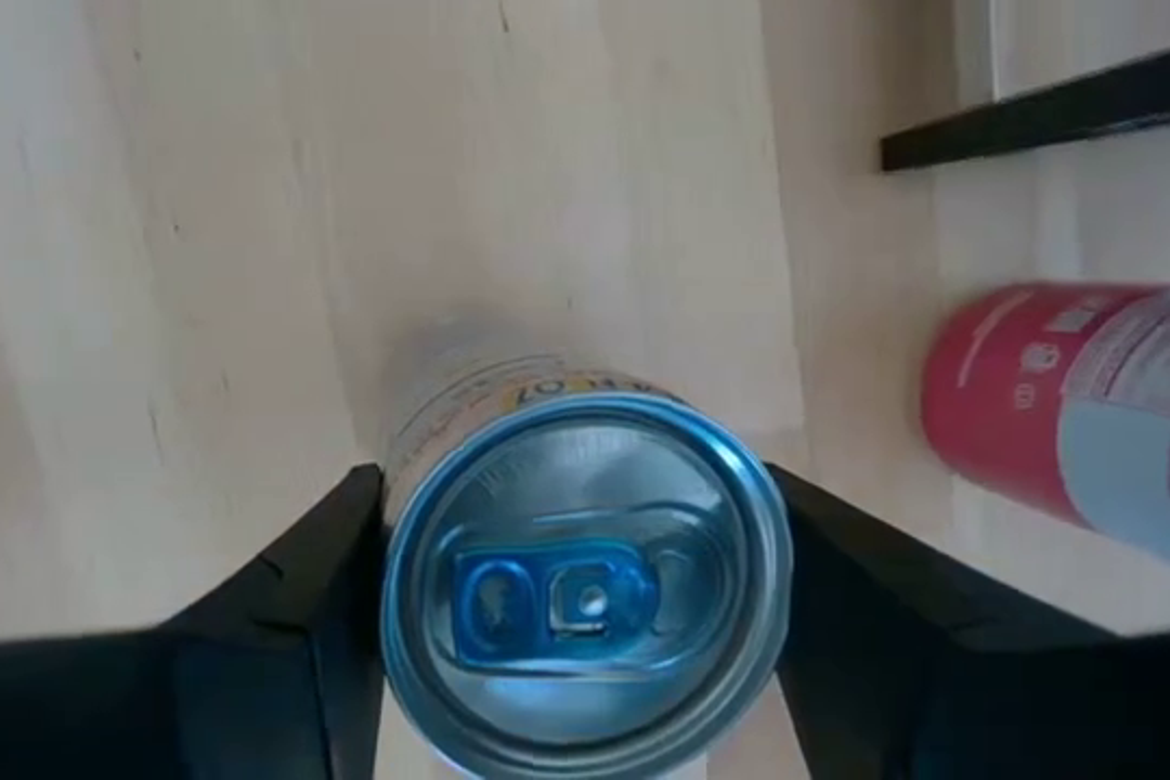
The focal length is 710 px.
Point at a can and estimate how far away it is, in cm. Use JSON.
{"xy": [1058, 360], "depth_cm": 17.0}
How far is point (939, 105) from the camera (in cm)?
20.8
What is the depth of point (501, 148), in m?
0.20
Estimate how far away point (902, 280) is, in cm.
21.6
